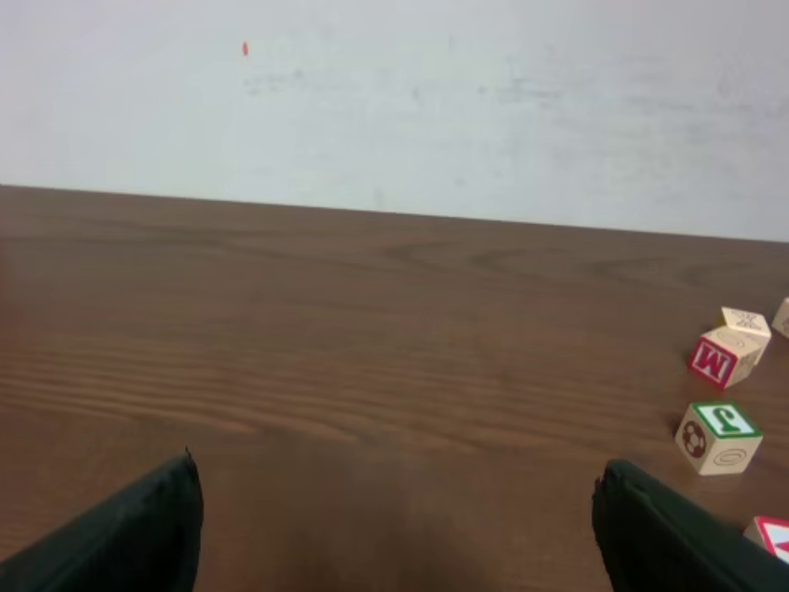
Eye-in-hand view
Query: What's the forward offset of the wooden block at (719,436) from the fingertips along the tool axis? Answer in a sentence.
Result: The forward offset of the wooden block at (719,436) from the gripper's fingertips along the gripper's pointing direction is 6.3 inches.
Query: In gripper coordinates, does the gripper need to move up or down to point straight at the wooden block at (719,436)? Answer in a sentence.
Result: In the end effector's frame, pointing straight at the wooden block at (719,436) requires the gripper to move down.
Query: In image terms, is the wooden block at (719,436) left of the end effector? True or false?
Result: false
